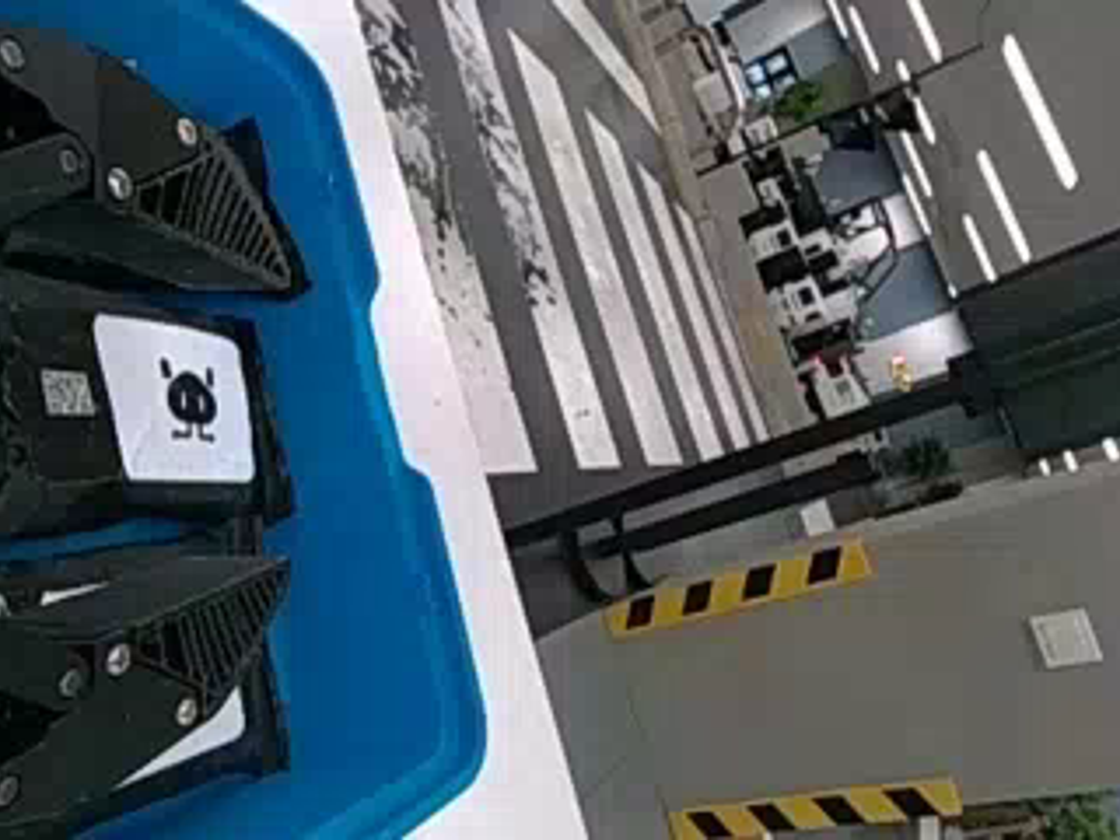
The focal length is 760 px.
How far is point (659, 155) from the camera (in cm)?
607.2
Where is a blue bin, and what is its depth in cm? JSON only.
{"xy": [386, 722], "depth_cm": 28.5}
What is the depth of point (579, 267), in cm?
339.0
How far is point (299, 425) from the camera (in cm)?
31.6
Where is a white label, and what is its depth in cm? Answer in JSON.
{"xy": [169, 365], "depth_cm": 25.8}
